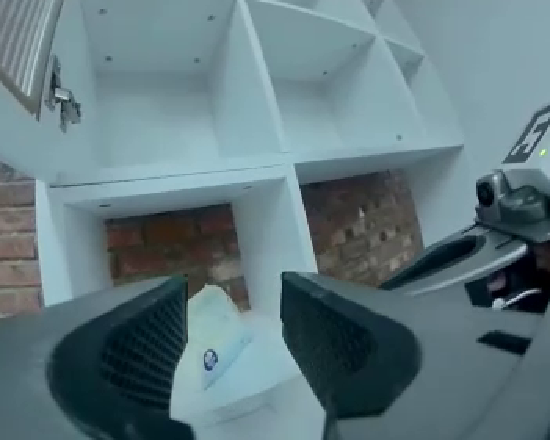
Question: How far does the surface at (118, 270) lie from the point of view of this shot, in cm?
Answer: About 45.5cm.

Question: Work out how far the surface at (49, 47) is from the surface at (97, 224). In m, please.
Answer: Close to 0.288m.

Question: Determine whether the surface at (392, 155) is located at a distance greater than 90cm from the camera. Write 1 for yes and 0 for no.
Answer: 0

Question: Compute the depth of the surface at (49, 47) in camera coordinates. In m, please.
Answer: It's roughly 0.127m from the lens.

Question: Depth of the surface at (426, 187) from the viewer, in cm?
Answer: Close to 80.2cm.

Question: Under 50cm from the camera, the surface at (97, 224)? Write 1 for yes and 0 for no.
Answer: 1

